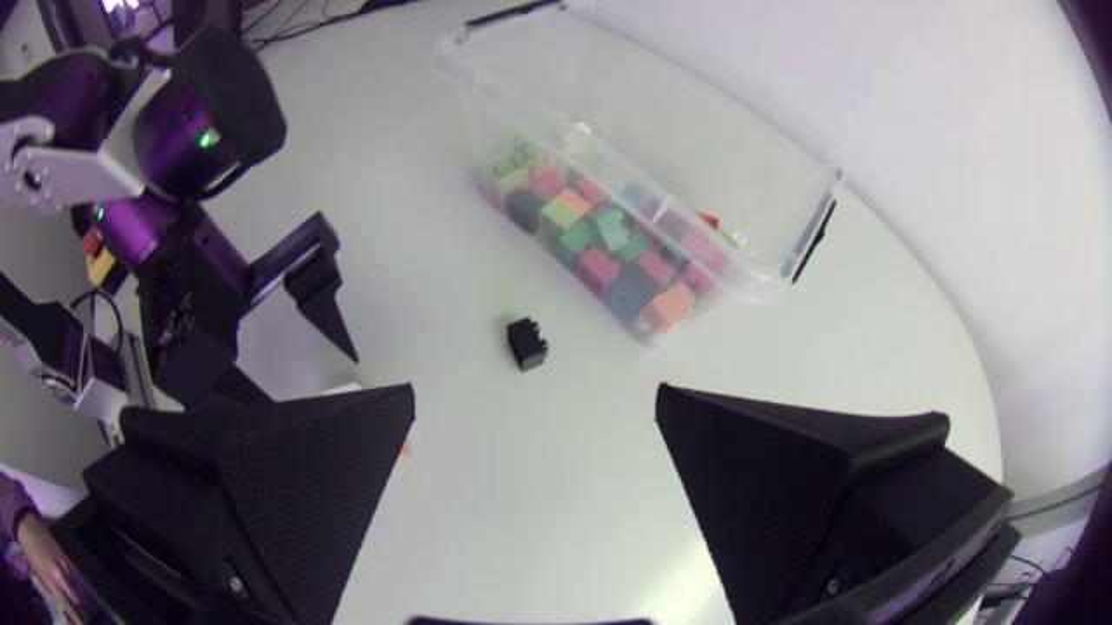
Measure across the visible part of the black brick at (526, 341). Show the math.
True span ≈ 3.7 cm
Edges: (516, 321), (538, 365)
Span in pixels = sqrt((538 - 516)^2 + (365 - 321)^2) = 49 px
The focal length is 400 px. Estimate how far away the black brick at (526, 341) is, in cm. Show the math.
Depth = focal length * true span / span in pixels = 400 * 3.7 / 49 = 30.2 cm
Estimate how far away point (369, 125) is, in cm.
45.2
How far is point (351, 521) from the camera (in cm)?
6.6
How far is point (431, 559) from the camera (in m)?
0.244
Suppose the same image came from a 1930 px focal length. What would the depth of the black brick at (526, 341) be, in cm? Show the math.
Depth = focal length * true span / span in pixels = 1930 * 3.7 / 49 = 145.7 cm
